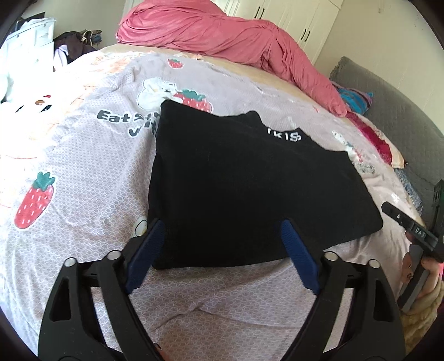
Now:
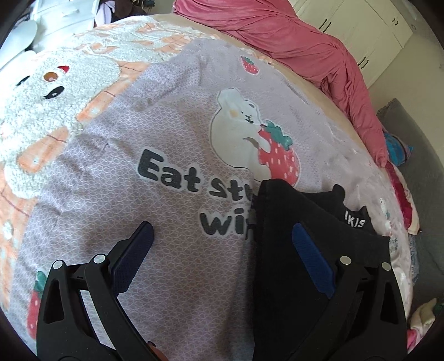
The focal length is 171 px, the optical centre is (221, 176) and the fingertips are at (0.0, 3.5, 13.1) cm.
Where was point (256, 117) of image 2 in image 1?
[173, 89]
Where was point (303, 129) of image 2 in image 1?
[219, 90]
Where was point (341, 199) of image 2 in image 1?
[258, 120]
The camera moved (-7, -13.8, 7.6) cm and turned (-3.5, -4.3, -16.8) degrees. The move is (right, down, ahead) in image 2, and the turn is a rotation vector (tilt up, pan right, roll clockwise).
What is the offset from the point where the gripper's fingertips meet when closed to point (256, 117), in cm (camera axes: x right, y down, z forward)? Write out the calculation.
In image 1: (173, 89)
Lens distortion: too large to triangulate
Estimated depth ≈ 24.0 cm
Right of the camera ≈ 5.2 cm
Down from the camera ≈ -8.8 cm
From the fingertips = (right, down, depth) − fingertips = (5.2, -8.8, 24.0) − (0.0, 3.5, 13.1) = (5.2, -12.3, 10.9) cm
Between the fingers? no
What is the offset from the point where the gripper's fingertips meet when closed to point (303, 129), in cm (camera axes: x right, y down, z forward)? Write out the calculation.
In image 1: (219, 90)
Lens distortion: too large to triangulate
Estimated depth ≈ 29.8 cm
Right of the camera ≈ 15.9 cm
Down from the camera ≈ -9.1 cm
From the fingertips = (right, down, depth) − fingertips = (15.9, -9.1, 29.8) − (0.0, 3.5, 13.1) = (15.9, -12.6, 16.7) cm
Between the fingers? no
